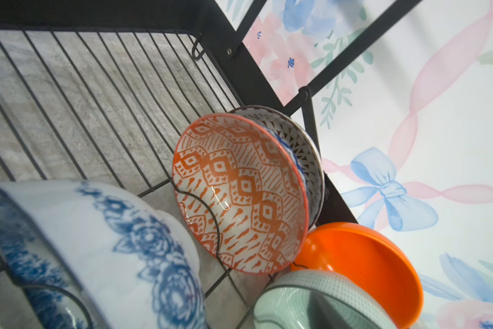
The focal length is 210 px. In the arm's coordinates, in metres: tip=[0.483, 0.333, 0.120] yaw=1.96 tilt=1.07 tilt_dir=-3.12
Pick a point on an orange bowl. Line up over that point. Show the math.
Orange bowl: pixel (345, 248)
Spot straight below the gripper: (170, 305)
Error right in the picture ≈ 0.140 m
Error up in the picture ≈ 0.043 m
Picture right, in the arm's axes = (cos(yaw), sin(yaw)) = (cos(1.96), sin(1.96)) = (-0.379, 0.925)
Picture up, in the arm's axes = (-sin(yaw), cos(yaw)) = (-0.925, -0.379)
Move = error right × picture right + error up × picture up = 0.140 × (-0.379, 0.925) + 0.043 × (-0.925, -0.379) = (-0.093, 0.113) m
New position = tip + move = (0.483, 0.333) + (-0.093, 0.113) = (0.390, 0.446) m
Length of the move = √((-0.093)² + 0.113²) = 0.146 m
Lined up to begin with (within 0.02 m)? 0.146 ≥ 0.02, so no
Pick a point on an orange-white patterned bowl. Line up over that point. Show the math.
Orange-white patterned bowl: pixel (234, 167)
Spot straight below the gripper: (170, 305)
Error right in the picture ≈ 0.022 m
Error up in the picture ≈ 0.098 m
Picture right, in the arm's axes = (cos(yaw), sin(yaw)) = (cos(1.96), sin(1.96)) = (-0.379, 0.925)
Picture up, in the arm's axes = (-sin(yaw), cos(yaw)) = (-0.925, -0.379)
Move = error right × picture right + error up × picture up = 0.022 × (-0.379, 0.925) + 0.098 × (-0.925, -0.379) = (-0.099, -0.017) m
New position = tip + move = (0.483, 0.333) + (-0.099, -0.017) = (0.384, 0.316) m
Length of the move = √((-0.099)² + (-0.017)²) = 0.100 m
Lined up to begin with (within 0.02 m)? 0.100 ≥ 0.02, so no
